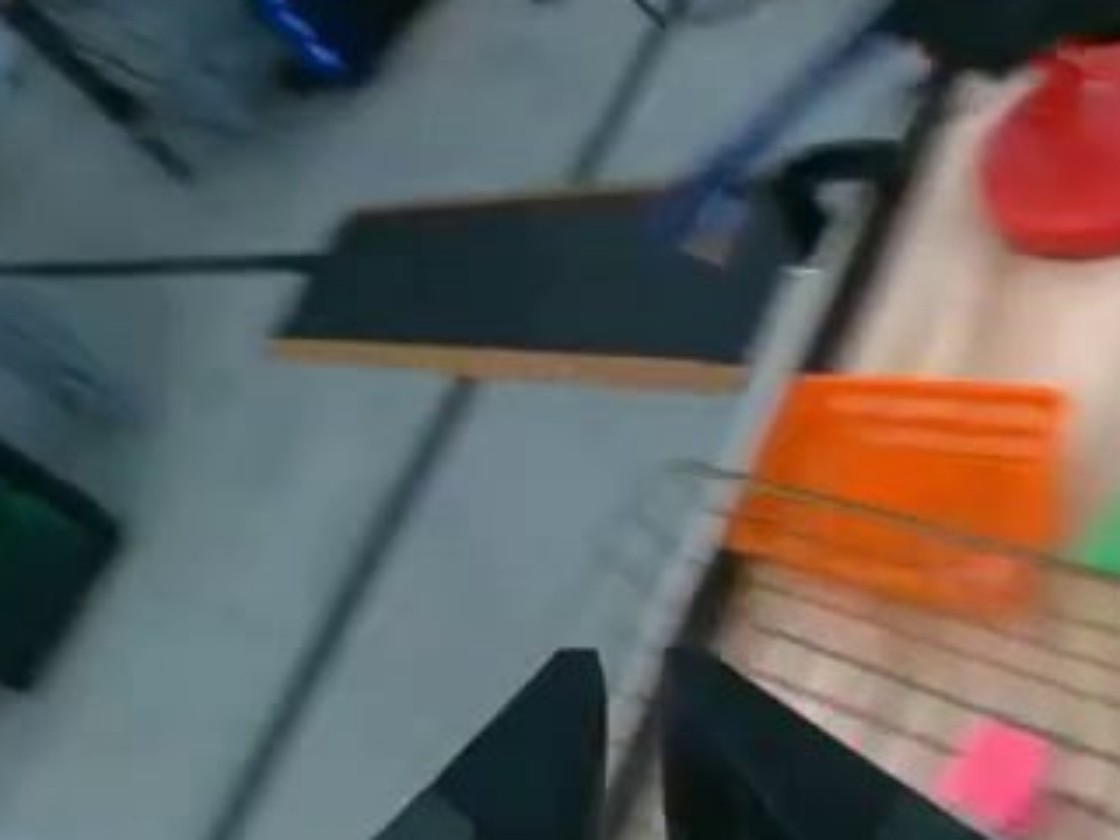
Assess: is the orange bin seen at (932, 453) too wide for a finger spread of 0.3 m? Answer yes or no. no
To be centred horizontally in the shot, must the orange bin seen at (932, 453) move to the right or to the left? left
